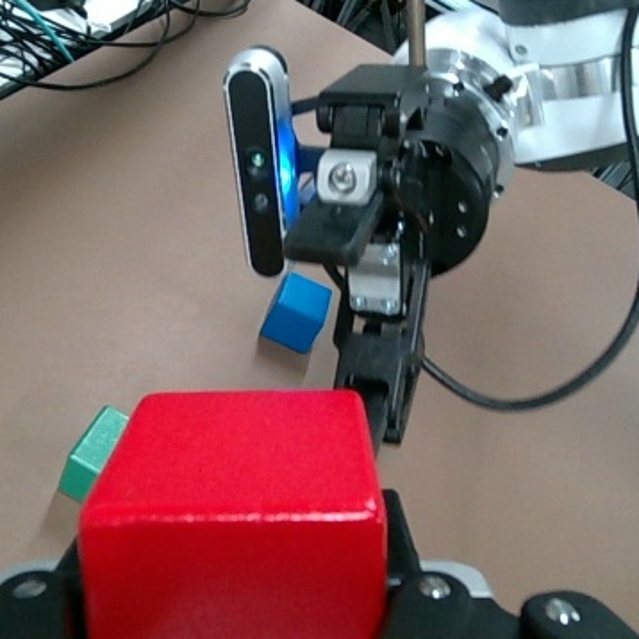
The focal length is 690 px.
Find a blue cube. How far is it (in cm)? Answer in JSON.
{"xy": [297, 313], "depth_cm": 68.5}
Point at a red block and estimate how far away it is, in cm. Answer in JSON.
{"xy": [234, 534], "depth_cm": 10.7}
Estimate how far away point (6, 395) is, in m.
0.541
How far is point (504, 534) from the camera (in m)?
0.636
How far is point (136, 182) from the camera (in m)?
0.783
